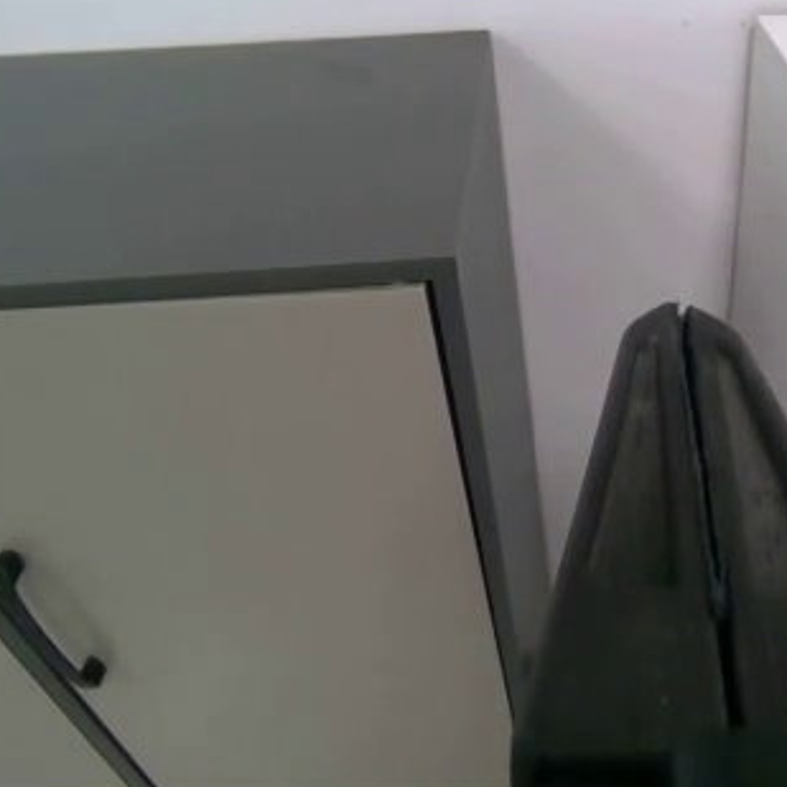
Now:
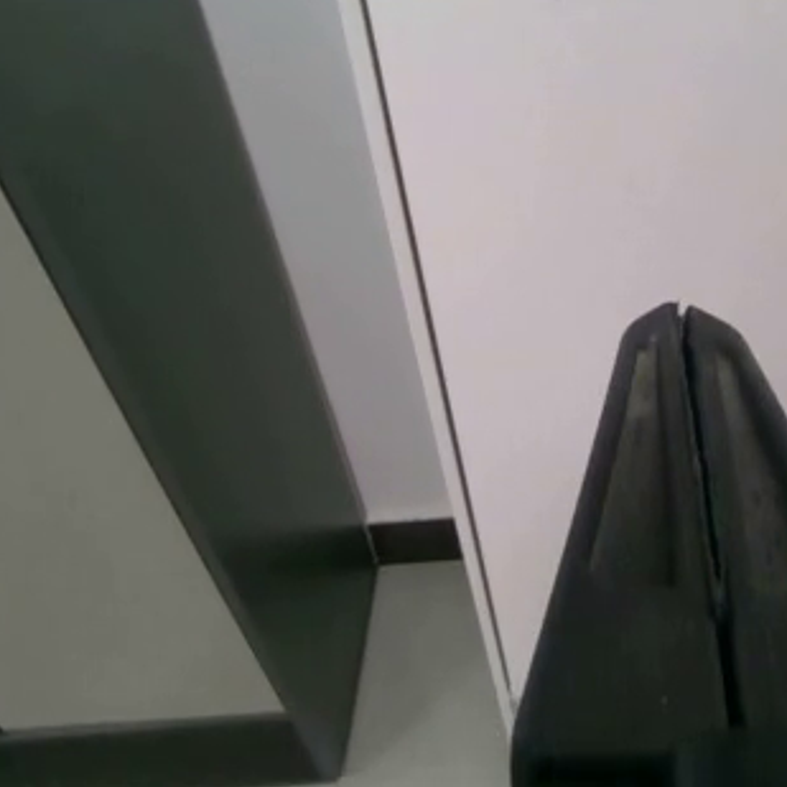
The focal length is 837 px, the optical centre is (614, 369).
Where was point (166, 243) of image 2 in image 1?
hidden
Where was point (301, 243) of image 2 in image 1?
hidden
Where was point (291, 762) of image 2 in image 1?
out of view
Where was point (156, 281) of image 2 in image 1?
hidden
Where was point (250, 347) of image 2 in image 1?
hidden
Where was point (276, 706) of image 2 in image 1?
out of view
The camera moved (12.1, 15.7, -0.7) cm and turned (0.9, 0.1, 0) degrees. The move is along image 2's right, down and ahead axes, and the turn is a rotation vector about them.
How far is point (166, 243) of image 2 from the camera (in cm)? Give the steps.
Same point in image 1: hidden, so can't triangulate
Depth by eye ~ 55.8 cm
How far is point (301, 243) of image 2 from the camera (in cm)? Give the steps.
Same point in image 1: hidden, so can't triangulate
Depth by eye ~ 75.0 cm
